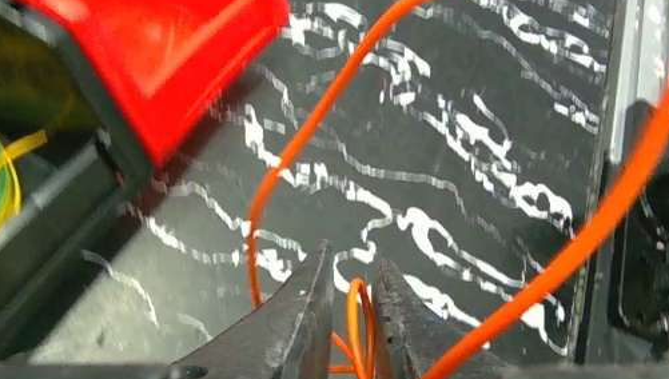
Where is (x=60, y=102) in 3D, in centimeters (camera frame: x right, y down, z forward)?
(-9.9, -3.2, 21.4)

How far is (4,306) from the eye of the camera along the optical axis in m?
0.189

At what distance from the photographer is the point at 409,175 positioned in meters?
0.320

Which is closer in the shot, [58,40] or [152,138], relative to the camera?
[58,40]

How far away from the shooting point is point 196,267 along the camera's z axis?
0.828 ft

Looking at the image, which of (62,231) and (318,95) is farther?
(318,95)

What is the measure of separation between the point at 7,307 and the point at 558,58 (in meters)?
0.390

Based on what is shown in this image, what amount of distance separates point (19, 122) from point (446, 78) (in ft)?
0.806

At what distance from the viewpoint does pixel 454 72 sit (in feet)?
1.240

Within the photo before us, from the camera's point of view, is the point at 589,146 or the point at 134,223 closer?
the point at 134,223

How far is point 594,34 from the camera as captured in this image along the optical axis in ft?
1.527

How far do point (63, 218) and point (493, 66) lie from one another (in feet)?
0.971

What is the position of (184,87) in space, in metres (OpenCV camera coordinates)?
(-0.063, -0.043, 0.247)

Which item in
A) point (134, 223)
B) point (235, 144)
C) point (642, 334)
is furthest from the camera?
point (642, 334)

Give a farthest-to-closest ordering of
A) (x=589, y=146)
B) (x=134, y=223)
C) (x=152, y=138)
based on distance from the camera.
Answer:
(x=589, y=146), (x=134, y=223), (x=152, y=138)

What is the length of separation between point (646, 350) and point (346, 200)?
0.635 ft

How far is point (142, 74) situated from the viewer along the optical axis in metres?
0.291

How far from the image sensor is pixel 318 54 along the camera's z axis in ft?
1.124

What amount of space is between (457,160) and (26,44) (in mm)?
228

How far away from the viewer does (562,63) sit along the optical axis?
0.428 metres

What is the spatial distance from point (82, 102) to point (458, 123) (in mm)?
222

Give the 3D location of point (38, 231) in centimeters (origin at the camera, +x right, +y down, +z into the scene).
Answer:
(-9.9, 1.4, 19.7)

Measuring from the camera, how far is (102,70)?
0.208 m
